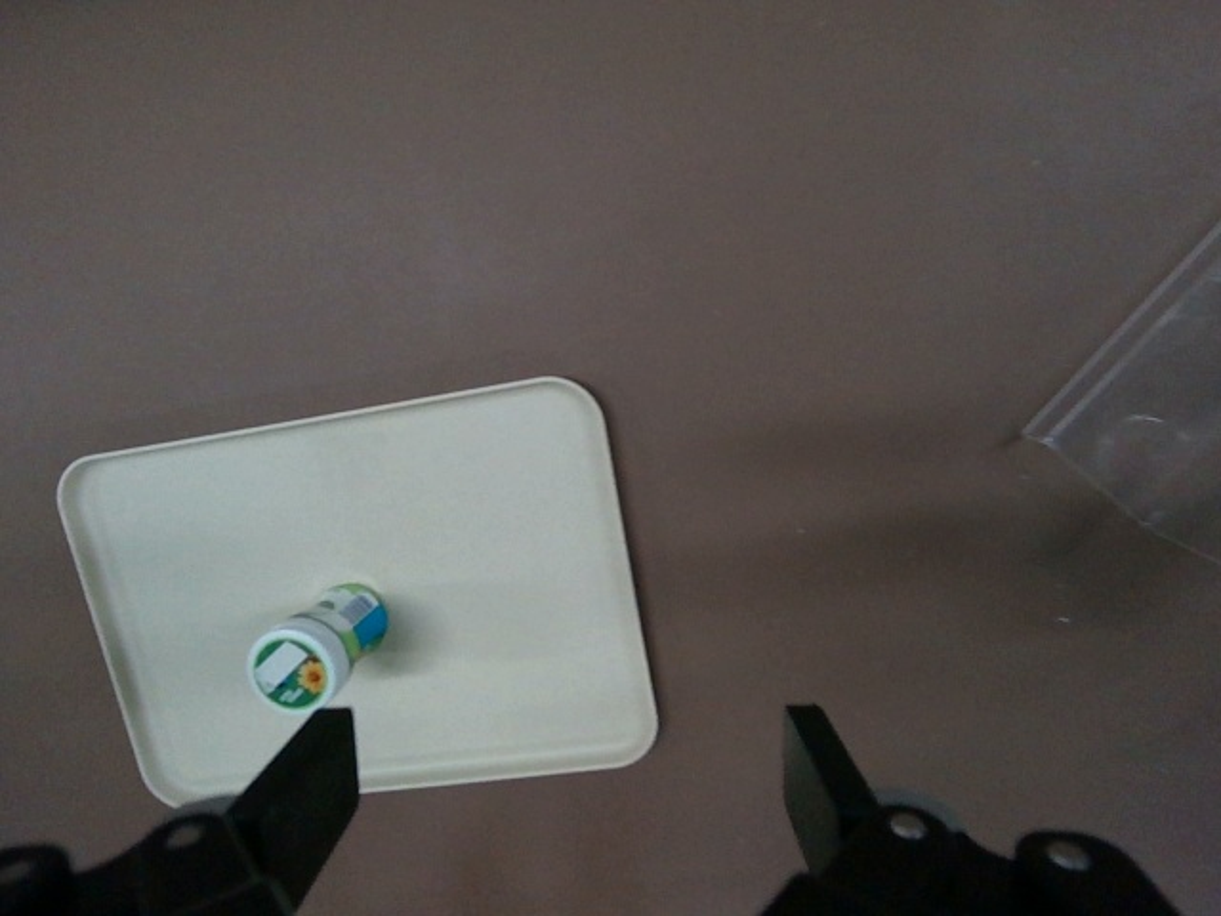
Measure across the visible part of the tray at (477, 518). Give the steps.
Actual size ≈ 27.3 cm
Edge pixels: (324, 417), (389, 791)
Apparent size = √((389 - 324)² + (791 - 417)²) = 380 px
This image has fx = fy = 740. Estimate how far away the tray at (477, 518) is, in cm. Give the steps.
Depth = focal length · actual size / apparent size = 740 · 27.3 / 380 = 53.2 cm
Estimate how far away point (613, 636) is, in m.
0.491
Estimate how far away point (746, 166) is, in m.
0.435
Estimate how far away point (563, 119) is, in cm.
43.9
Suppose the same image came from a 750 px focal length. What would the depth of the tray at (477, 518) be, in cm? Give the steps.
Depth = focal length · actual size / apparent size = 750 · 27.3 / 380 = 53.9 cm
